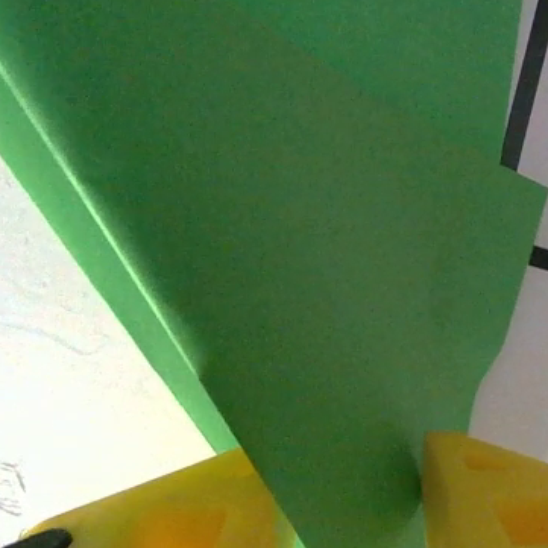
Input: Is the pointing axis of your fingers within 2 centimeters of the green sheet at (258, 158)?
Output: No
Input: what is distance of the green sheet at (258, 158) to the camera
In cm, please. Round it. Tell me briefly.
Output: 8 centimeters, roughly.
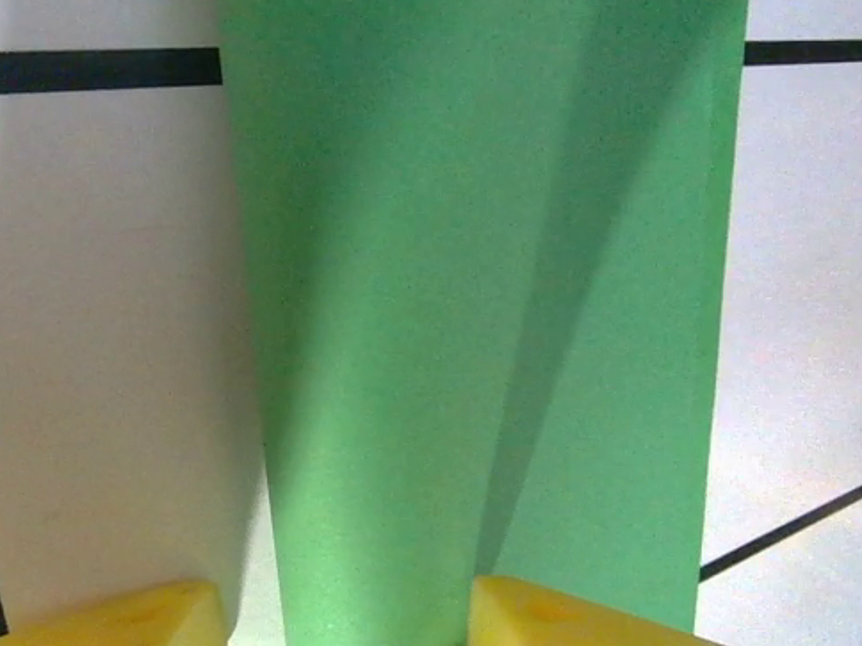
Input: Is the pointing axis of your fingers within 3 centimeters of the green sheet at (483, 107)?
Output: No
Input: what is distance of the green sheet at (483, 107) to the camera
In cm, please. Round it. Tell me briefly.
Output: 9 centimeters, roughly.
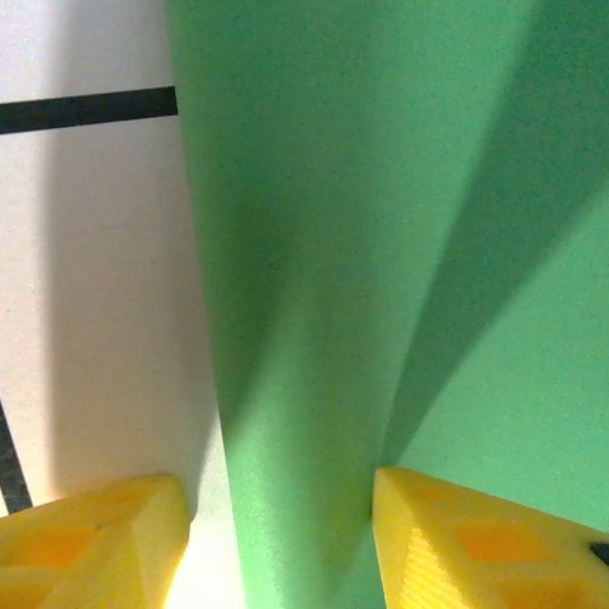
Input: what is distance of the green sheet at (421, 174) to the camera
In cm, please. Round it. Tell me briefly.
Output: 8 centimeters, roughly.
